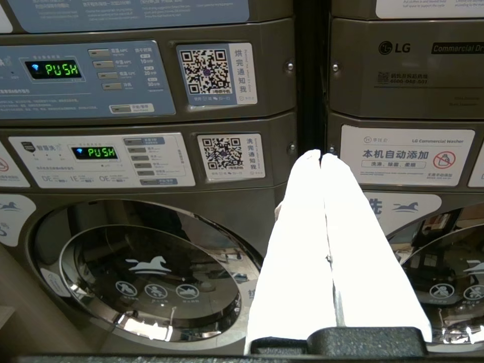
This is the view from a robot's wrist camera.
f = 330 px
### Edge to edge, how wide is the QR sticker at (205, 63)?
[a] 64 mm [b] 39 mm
[a]

